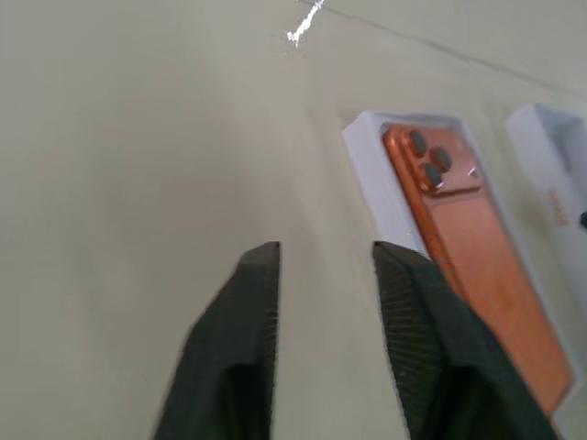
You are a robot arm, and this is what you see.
From the camera's point of view, which is nearer: the surface at x=534, y=238 or the surface at x=279, y=55?
Answer: surface at x=279, y=55
If you measured straight from the surface at x=558, y=168 to the surface at x=534, y=238 with a ruler, what would you get (centimeters)? Leave out the unit.
Answer: 6.5
What's farther from the viewpoint: the surface at x=397, y=345 or the surface at x=454, y=239?
Answer: surface at x=454, y=239
Straight-line distance, the surface at x=305, y=209 to the surface at x=279, y=55 (centimeters)? Leave out the unit.
Answer: 9.6
the depth at the surface at x=305, y=209 (centimeters)? Leave out the unit.
Answer: 18.0
Order the surface at x=465, y=178 and the surface at x=558, y=168 by distance to the camera: which is closest?
Answer: surface at x=465, y=178
